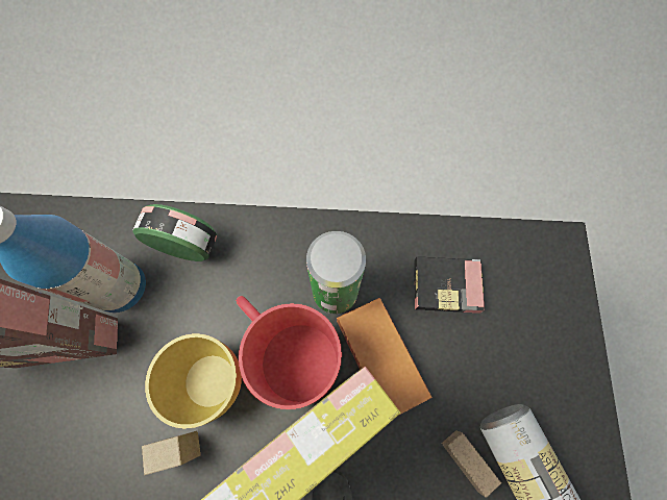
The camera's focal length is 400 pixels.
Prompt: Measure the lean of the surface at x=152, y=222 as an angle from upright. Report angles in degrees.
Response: 79

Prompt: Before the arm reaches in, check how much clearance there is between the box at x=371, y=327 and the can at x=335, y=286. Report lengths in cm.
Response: 0.5

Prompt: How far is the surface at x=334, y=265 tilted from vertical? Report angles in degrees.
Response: 90

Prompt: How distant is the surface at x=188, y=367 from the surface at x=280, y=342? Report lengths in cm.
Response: 10.5

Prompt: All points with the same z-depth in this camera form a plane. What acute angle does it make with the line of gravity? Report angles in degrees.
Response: 71

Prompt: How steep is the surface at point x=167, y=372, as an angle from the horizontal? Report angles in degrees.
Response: 81

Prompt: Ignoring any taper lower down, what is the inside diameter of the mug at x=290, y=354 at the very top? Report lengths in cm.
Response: 8.2

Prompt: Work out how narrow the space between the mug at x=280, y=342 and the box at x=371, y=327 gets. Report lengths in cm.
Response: 1.4

